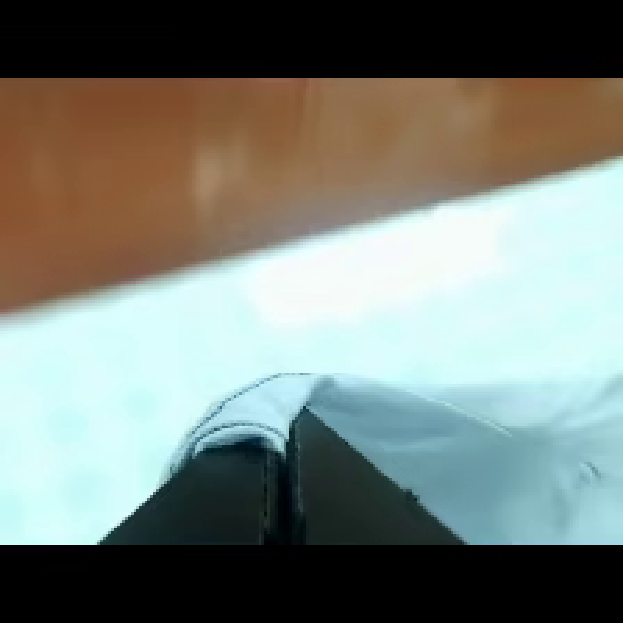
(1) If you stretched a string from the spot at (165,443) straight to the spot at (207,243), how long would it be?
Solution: About 282mm.
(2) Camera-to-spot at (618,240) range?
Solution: About 918mm.
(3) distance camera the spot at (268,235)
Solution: About 866mm.
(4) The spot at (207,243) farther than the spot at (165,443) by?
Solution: About 172mm.
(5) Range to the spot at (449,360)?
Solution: About 774mm.
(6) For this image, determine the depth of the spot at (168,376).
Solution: About 722mm.
